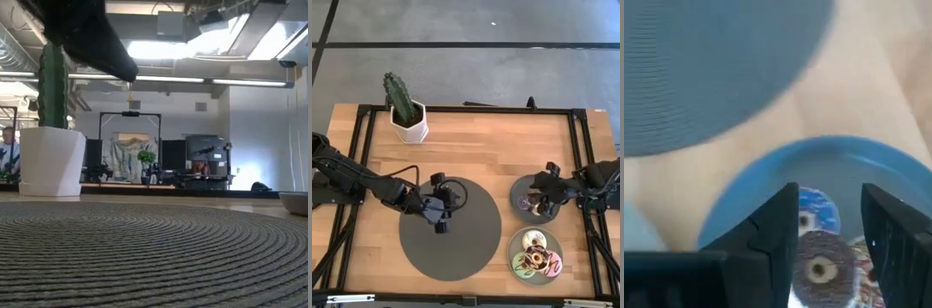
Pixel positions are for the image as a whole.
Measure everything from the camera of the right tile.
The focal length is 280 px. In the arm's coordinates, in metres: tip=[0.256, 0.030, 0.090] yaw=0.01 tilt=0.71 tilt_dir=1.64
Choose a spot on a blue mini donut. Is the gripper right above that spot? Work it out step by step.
Blue mini donut: pixel (816, 210)
Going straight down, the gripper lands at: (829, 224)
Offset right in the picture ≈ -0.009 m
Offset up in the picture ≈ 0.010 m
Picture right, in the arm's axes = (cos(yaw), sin(yaw)) = (cos(0.01), sin(0.01)) = (1.000, 0.010)
Picture up, in the arm's axes = (-sin(yaw), cos(yaw)) = (-0.010, 1.000)
Move = offset right × picture right + offset up × picture up = -0.009 × (1.000, 0.010) + 0.010 × (-0.010, 1.000) = (-0.009, 0.010) m
Target = tip + move = (0.256, 0.030) + (-0.009, 0.010) = (0.247, 0.040) m
Length of the move = √((-0.009)² + 0.010²) = 0.013 m
Lined up (within 0.02 m)? 0.013 < 0.02, so yes
